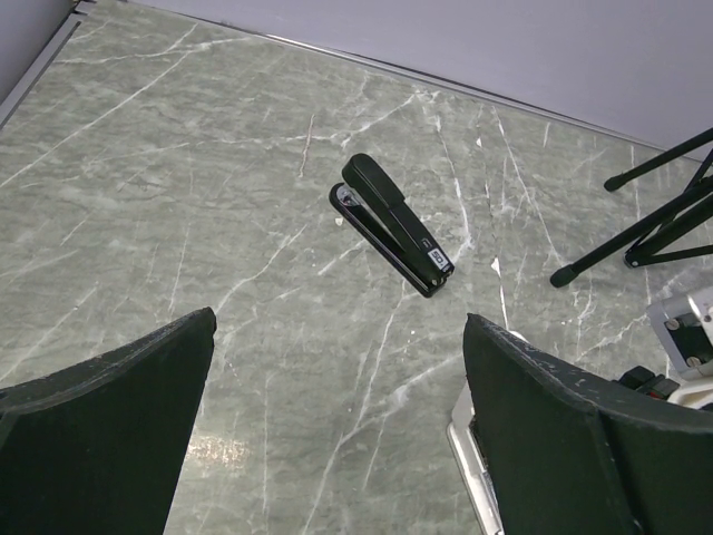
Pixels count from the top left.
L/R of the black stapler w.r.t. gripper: right
